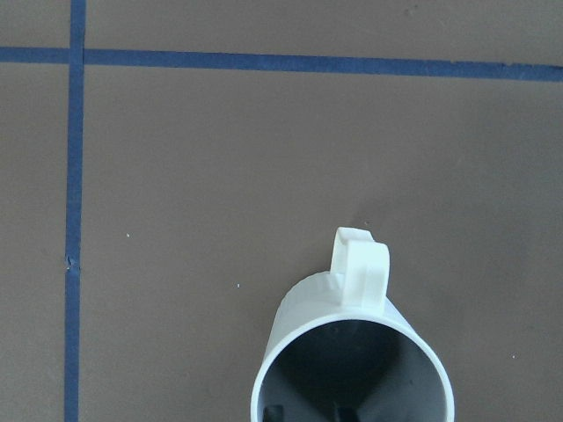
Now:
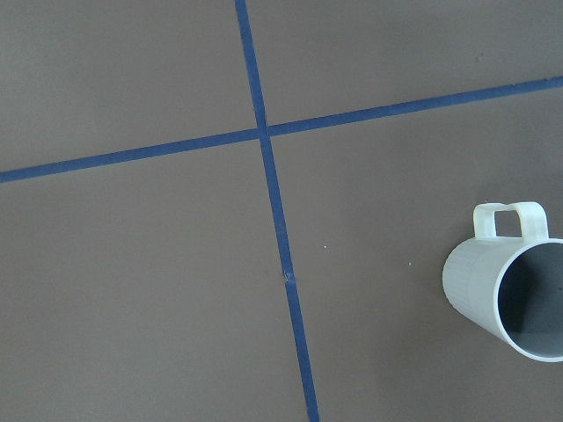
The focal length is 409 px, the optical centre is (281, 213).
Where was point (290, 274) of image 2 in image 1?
[75, 262]
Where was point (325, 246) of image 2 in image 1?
[129, 234]
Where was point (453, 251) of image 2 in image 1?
[298, 283]
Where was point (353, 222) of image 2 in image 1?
[173, 211]
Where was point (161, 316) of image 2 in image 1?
out of view
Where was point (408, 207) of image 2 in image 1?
[254, 208]
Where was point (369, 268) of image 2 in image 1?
[181, 278]
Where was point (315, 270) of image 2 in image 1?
[109, 263]
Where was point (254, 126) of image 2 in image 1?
[66, 44]
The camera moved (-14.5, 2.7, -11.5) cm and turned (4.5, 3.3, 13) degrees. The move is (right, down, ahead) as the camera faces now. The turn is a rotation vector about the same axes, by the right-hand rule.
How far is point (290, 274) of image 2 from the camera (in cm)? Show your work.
Match in image 1: (75, 262)
Lens distortion: small
Corrected for the turn = (75, 262) rotated by (-4.5, -3.3, -13) degrees = (62, 347)
Parallax in x = 62 - 290 = -228 px
Pixels from centre = 62 - 281 = -219 px
Depth = (focal length * move right - pixels from centre * move ahead) / parallax = (409 * (-14.5) - (-219) * (-11.5)) / (-228) = (-5930.5 - 2518.5) / (-228) = -8449 / (-228) = 37.1 cm
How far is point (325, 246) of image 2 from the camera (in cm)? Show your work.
Match in image 1: (129, 234)
Lens distortion: small
Corrected for the turn = (129, 234) rotated by (-4.5, -3.3, -13) degrees = (113, 305)
Parallax in x = 113 - 325 = -212 px
Pixels from centre = 113 - 281 = -168 px
Depth = (focal length * move right - pixels from centre * move ahead) / parallax = (409 * (-14.5) - (-168) * (-11.5)) / (-212) = (-5930.5 - 1932) / (-212) = -7862.5 / (-212) = 37.1 cm
